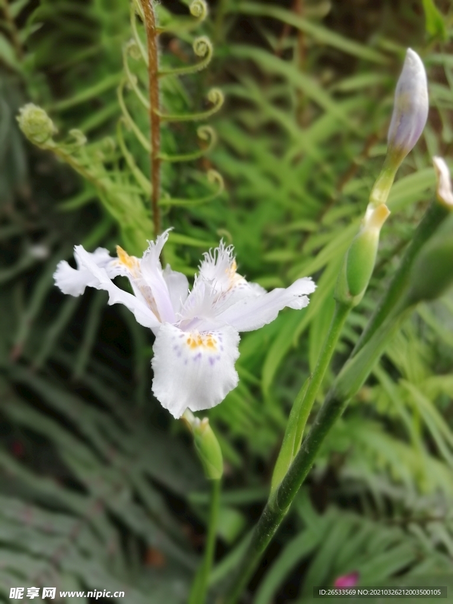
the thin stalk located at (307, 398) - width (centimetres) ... 0.3
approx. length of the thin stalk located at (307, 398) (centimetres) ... 3.6
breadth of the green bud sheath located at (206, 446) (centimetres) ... 0.5
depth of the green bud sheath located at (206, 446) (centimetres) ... 15.5
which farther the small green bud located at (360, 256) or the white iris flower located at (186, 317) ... white iris flower
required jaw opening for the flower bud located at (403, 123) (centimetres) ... 0.6
